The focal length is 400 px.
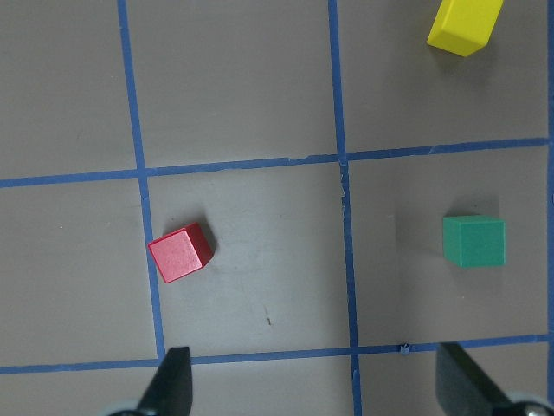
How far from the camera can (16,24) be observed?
0.465m

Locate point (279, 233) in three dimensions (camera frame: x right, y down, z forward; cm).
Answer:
(0.0, 2.9, 48.4)

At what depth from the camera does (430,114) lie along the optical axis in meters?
0.463

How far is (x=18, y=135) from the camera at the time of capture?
0.479 metres

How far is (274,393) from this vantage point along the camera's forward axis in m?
0.507

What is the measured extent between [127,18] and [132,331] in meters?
0.375

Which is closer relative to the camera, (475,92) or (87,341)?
(475,92)

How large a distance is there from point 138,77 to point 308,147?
0.214m

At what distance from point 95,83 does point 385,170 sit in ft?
1.165

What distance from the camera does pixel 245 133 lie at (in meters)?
0.472

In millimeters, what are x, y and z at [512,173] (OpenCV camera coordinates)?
(271, -42, 468)

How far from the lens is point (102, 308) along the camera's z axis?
0.501 m

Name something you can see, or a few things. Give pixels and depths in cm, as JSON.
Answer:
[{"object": "red block", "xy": [180, 251], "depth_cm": 44.0}, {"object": "green block", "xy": [473, 242], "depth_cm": 42.7}]

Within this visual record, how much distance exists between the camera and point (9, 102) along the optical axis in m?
0.475

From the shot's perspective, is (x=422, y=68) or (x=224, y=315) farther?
(x=224, y=315)

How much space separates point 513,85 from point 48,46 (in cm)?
54.0

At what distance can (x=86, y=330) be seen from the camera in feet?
1.657
